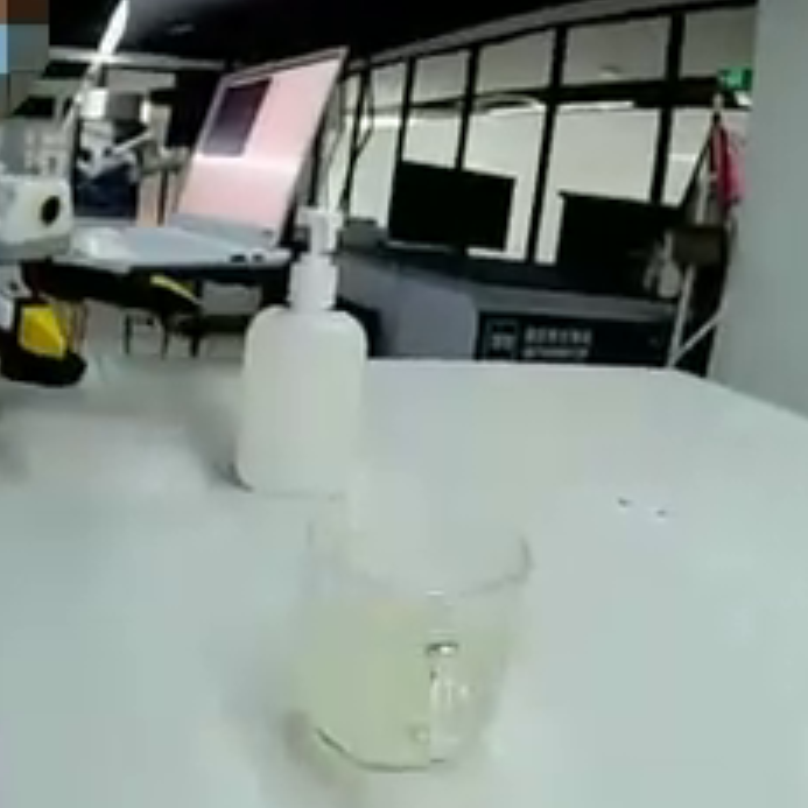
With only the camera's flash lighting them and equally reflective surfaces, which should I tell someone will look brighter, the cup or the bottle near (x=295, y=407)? the cup
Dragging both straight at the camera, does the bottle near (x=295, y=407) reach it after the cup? yes
